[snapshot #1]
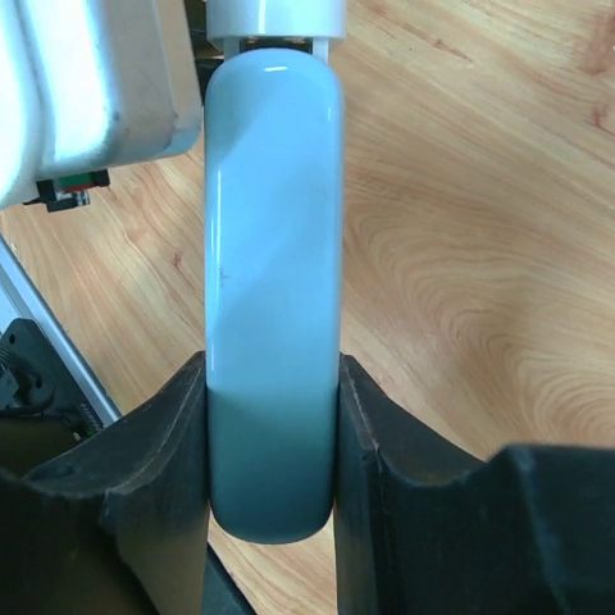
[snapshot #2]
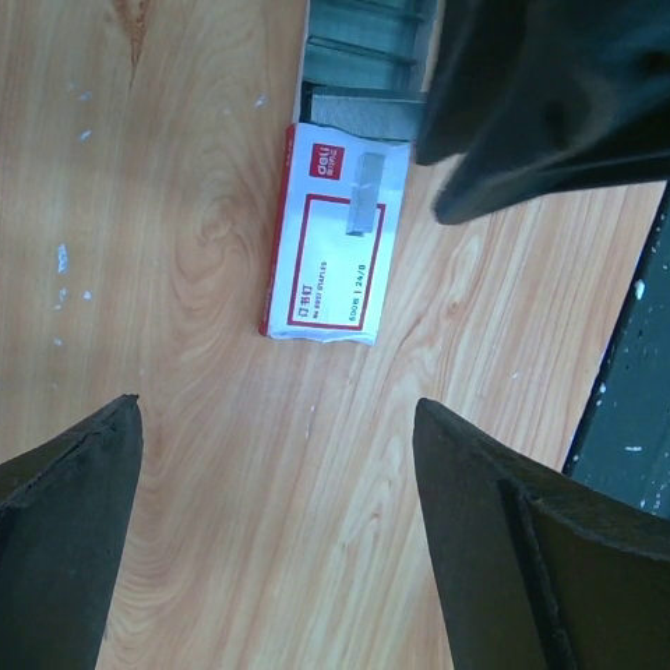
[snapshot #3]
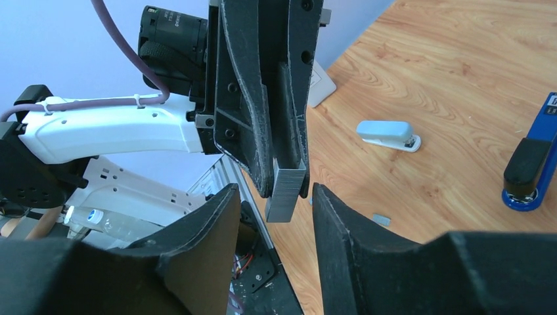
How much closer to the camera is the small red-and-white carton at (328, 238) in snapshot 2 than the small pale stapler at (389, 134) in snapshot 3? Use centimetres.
25.2 centimetres.
